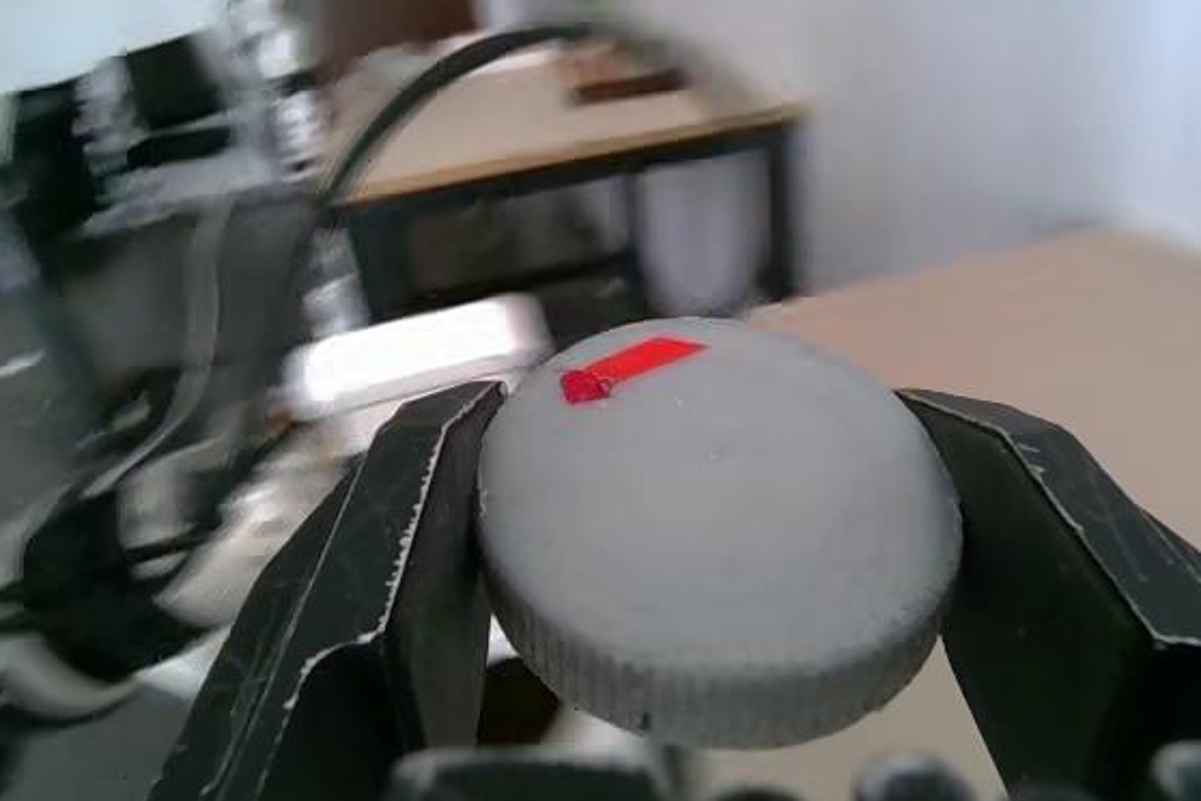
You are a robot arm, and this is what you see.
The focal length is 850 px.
What is the distance between the camera and the lid?
(A) 2.1 inches
(B) 3.0 inches
(C) 1.5 inches
(D) 1.0 inches
B

How wide does the lid measure?
(A) 1.0 inches
(B) 0.6 inches
(C) 1.8 inches
(D) 0.3 inches
C

